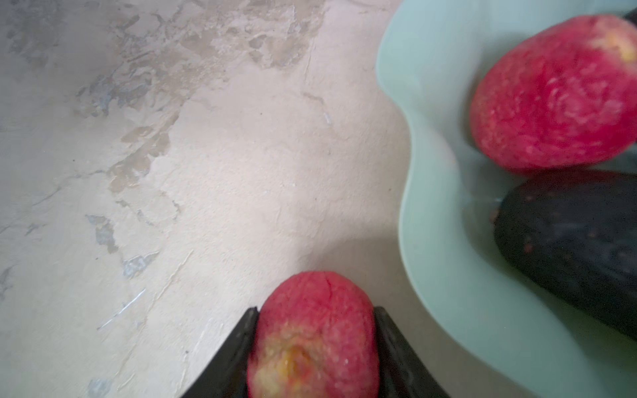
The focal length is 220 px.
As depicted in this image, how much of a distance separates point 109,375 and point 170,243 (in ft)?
0.264

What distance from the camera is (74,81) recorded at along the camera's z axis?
20.9cm

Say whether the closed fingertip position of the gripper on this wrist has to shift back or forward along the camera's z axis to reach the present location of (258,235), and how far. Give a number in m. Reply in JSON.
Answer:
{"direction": "forward", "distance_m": 0.046}

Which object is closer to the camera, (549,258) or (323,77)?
(549,258)

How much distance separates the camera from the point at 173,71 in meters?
0.187

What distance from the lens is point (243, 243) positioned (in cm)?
14.1

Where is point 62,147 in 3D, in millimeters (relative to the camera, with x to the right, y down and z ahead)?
(-217, -40, 191)

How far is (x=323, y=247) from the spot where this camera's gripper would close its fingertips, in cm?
4.3

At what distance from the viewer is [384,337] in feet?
0.245

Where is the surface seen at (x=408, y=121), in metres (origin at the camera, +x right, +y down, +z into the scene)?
(0.032, -0.024, 0.076)

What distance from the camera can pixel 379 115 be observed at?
0.470 feet

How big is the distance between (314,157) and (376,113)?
0.155 ft

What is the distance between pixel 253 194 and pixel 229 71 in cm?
9.9

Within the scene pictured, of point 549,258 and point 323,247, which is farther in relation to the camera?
point 323,247

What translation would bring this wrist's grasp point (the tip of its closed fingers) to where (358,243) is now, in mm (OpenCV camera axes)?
(26, -25, 33)

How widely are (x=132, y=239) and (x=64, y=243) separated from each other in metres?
0.061

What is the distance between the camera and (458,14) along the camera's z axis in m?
0.095

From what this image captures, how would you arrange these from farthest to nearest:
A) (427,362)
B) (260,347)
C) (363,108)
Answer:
(363,108)
(427,362)
(260,347)

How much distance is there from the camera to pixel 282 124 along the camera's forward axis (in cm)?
15.5

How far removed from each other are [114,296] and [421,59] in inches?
8.67

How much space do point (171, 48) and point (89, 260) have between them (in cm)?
17.0

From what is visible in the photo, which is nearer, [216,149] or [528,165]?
[528,165]

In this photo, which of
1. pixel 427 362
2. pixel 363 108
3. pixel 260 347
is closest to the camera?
pixel 260 347

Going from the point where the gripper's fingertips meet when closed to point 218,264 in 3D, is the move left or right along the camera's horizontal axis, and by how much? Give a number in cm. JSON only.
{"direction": "left", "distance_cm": 6.0}

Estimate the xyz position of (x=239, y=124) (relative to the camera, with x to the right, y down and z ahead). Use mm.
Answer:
(-55, -49, 162)

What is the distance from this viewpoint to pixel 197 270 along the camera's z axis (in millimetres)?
143

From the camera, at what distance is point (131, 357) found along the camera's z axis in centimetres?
13.8
